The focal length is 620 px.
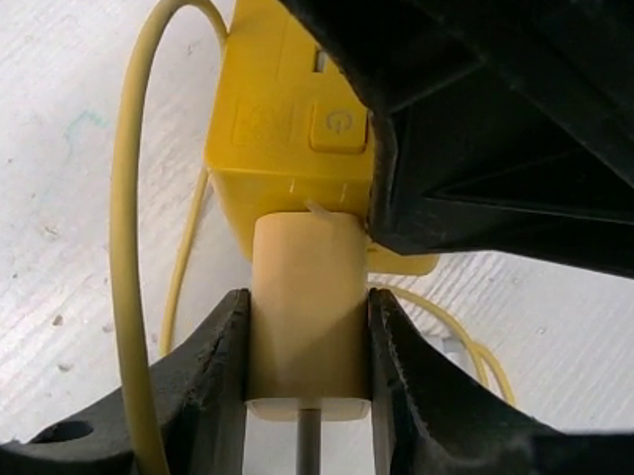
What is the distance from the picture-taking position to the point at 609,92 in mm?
52

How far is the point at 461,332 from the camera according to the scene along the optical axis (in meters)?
0.217

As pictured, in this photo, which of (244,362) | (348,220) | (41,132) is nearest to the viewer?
(244,362)

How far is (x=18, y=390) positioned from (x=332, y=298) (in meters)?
0.130

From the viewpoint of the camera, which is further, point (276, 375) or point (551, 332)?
point (551, 332)

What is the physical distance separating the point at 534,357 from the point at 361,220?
119 mm

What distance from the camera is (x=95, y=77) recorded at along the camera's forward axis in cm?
21.0

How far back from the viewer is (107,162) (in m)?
0.209

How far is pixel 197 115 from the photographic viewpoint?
213 millimetres

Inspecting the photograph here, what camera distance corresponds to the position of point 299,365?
12.5 centimetres

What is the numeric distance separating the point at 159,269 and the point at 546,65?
0.177m

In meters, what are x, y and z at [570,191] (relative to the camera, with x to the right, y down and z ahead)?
(0.038, -0.007, 0.091)

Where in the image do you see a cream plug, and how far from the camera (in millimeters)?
(309,312), 128 millimeters

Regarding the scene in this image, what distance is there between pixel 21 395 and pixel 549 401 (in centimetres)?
18.2

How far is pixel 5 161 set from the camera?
20.6 cm

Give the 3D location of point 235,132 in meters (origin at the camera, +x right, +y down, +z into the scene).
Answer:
(-0.018, -0.023, 0.133)

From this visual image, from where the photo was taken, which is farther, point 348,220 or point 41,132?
point 41,132

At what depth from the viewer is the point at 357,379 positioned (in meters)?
0.127
